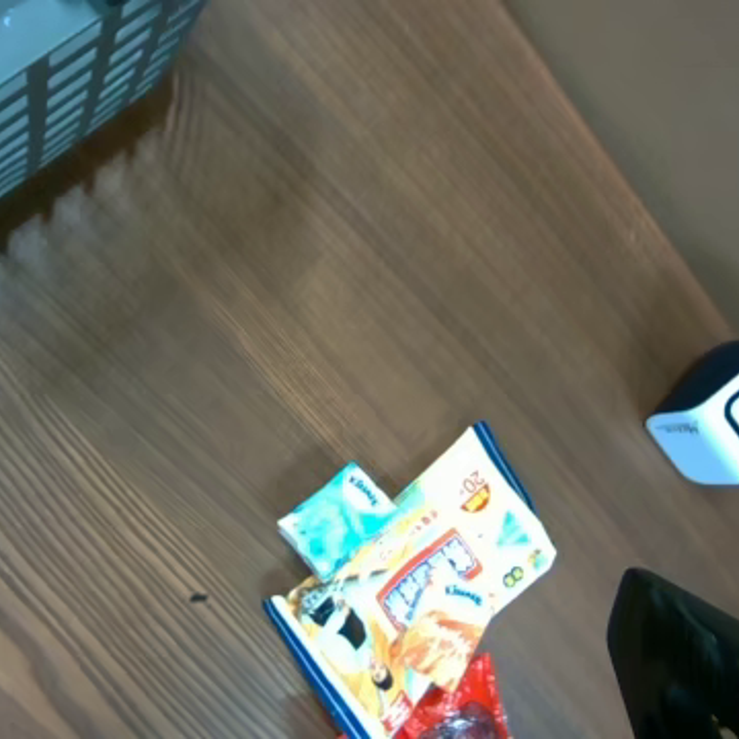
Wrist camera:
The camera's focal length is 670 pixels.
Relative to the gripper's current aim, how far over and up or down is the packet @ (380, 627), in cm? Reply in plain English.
Adjust 7.5 cm right and 31.0 cm down.

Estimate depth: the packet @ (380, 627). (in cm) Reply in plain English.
Maybe 48.7 cm.

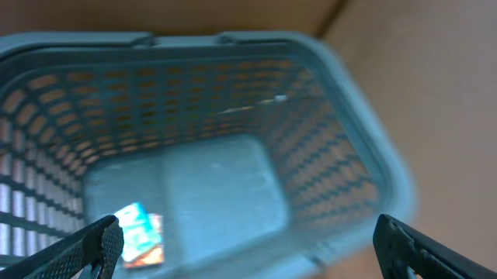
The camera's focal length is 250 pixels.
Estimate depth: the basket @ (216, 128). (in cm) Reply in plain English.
Maybe 50.1 cm.

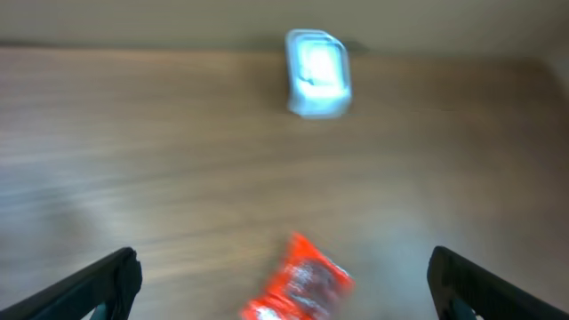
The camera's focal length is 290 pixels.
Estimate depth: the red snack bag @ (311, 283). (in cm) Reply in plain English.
Maybe 40.6 cm.

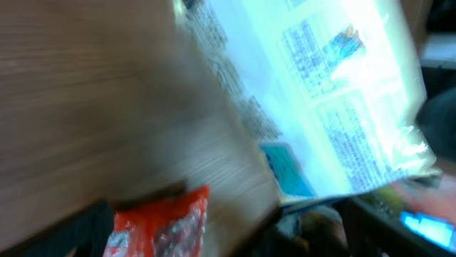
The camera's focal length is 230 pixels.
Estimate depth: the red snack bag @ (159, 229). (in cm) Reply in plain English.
Maybe 25.3 cm.

